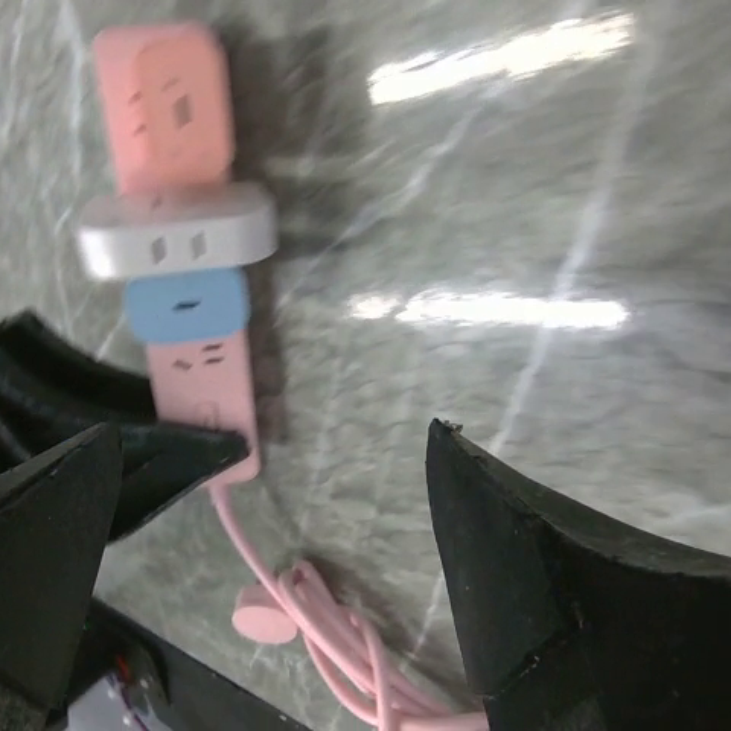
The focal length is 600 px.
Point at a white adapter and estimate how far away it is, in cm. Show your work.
Location: (210, 227)
Edge pixels: (78, 241), (274, 221)
Span in pixels = sqrt((274 - 78)^2 + (241 - 221)^2) = 197 px
Real span ≈ 6.4 cm
Depth = focal length * real span / span in pixels = 600 * 6.4 / 197 = 19.5 cm
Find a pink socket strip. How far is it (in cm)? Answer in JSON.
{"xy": [156, 67], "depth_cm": 18.3}
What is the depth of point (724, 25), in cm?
14.3
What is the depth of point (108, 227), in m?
0.188
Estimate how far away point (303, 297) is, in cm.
26.3
